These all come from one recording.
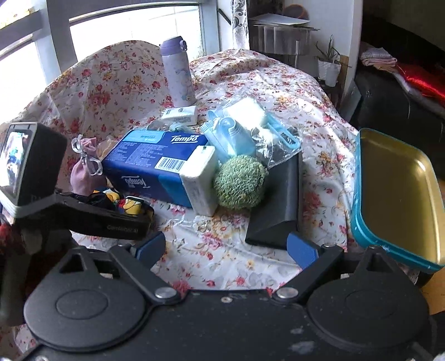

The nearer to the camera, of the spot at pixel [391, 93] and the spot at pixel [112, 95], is the spot at pixel [112, 95].
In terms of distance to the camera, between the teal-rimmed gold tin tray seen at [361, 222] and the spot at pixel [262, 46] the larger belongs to the spot at pixel [262, 46].
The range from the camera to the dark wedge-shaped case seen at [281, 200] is 20 cm.
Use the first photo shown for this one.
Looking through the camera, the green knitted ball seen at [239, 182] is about 21 cm away.
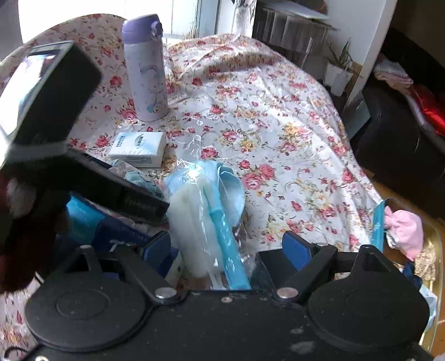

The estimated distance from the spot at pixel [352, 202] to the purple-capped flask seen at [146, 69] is 36 cm.
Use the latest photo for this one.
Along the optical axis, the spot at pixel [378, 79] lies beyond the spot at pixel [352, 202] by 50 cm.
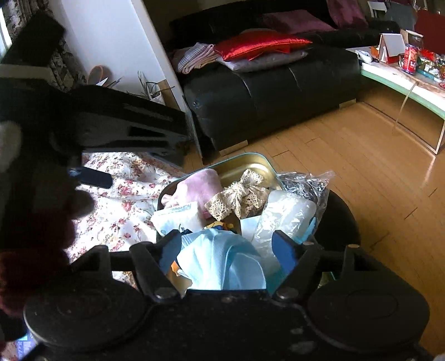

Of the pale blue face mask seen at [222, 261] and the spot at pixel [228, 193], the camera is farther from the spot at pixel [228, 193].
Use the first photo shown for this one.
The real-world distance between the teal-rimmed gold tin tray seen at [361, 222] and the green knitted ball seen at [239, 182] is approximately 16 cm.
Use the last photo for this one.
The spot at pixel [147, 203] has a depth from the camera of 36 cm.
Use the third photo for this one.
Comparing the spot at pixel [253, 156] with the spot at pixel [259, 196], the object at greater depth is the spot at pixel [253, 156].
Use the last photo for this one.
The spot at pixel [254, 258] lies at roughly 16 cm from the camera.
